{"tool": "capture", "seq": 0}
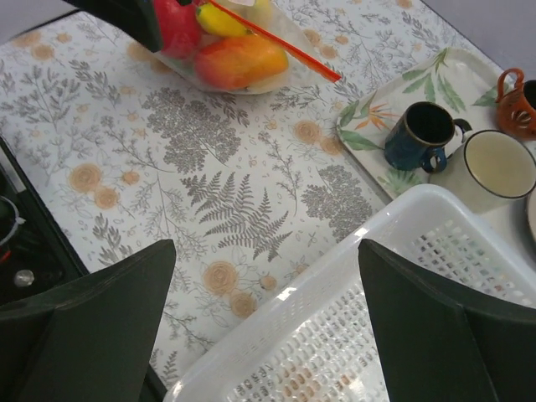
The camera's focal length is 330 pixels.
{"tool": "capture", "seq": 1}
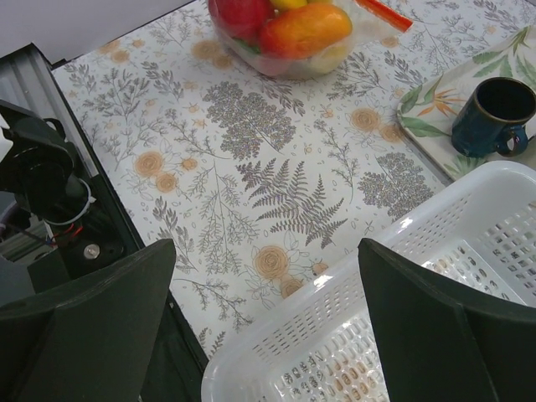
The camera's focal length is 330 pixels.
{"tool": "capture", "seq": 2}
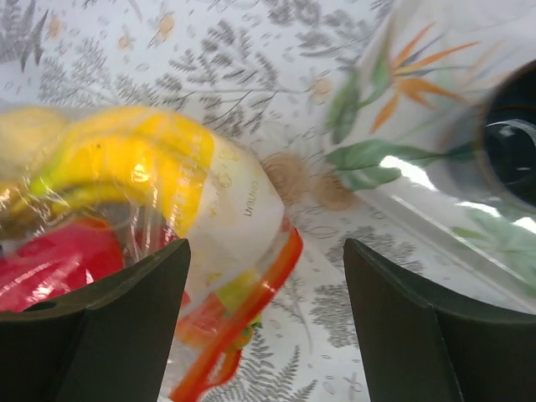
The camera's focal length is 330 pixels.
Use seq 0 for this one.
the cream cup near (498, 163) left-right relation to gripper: right
